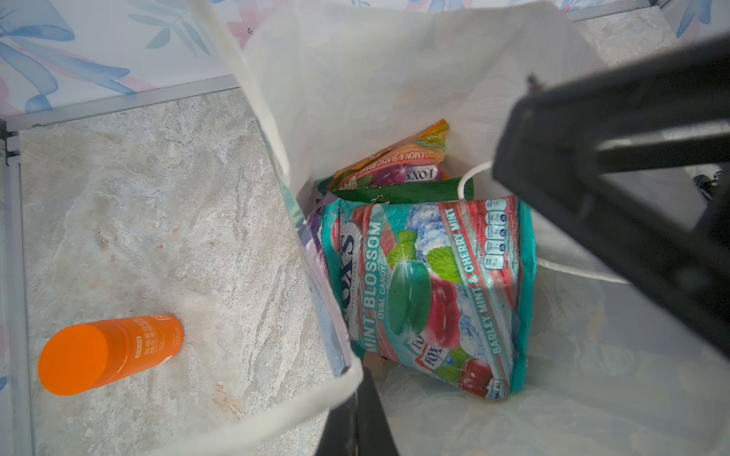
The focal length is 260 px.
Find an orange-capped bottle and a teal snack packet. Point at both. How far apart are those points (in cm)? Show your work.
Orange-capped bottle: at (95, 353), depth ≈ 20.6 cm
Teal snack packet: at (432, 268), depth ≈ 17.0 cm
Difference in the image plane ≈ 27.1 cm
Depth difference = 20.6 − 17.0 = 3.6 cm
Distance = √(difference in the image plane² + depth difference²) = √(27.1² + 3.6²) = 27.3 cm
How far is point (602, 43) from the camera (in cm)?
47.1
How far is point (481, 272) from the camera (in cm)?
15.9
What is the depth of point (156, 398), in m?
0.296
